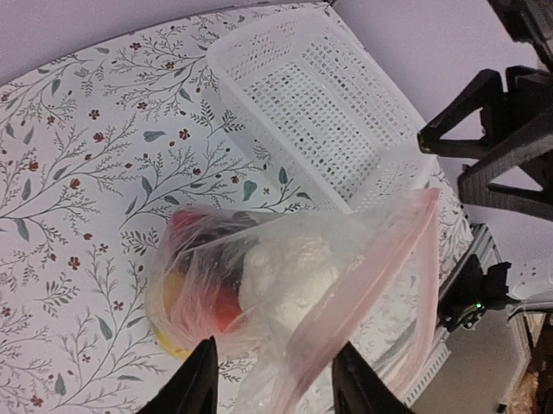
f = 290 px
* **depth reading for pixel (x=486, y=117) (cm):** 16.4
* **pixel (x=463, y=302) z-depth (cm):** 51.3
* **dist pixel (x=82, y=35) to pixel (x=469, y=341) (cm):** 99.2
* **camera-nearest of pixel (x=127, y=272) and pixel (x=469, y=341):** pixel (x=127, y=272)
